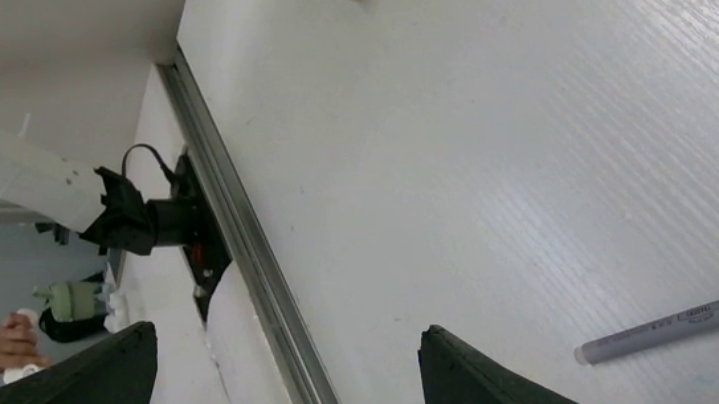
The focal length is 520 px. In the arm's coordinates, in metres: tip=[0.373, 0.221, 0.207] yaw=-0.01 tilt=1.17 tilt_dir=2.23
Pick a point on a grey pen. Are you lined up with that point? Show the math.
Grey pen: at (697, 321)
Spot straight below the gripper: (613, 294)
Gap right in the picture ≈ 0.037 m
Gap up in the picture ≈ -0.009 m
Picture right, in the arm's axes = (cos(yaw), sin(yaw)) = (cos(-0.01), sin(-0.01)) = (1.000, -0.010)
Picture up, in the arm's axes = (-sin(yaw), cos(yaw)) = (0.010, 1.000)
Move = gap right × picture right + gap up × picture up = 0.037 × (1.000, -0.010) + (-0.009) × (0.010, 1.000) = (0.037, -0.009) m
Goal = tip + move = (0.373, 0.221) + (0.037, -0.009) = (0.410, 0.212) m
Length of the move = √(0.037² + (-0.009)²) = 0.038 m
Lined up (within 0.02 m)? 0.038 ≥ 0.02, so no
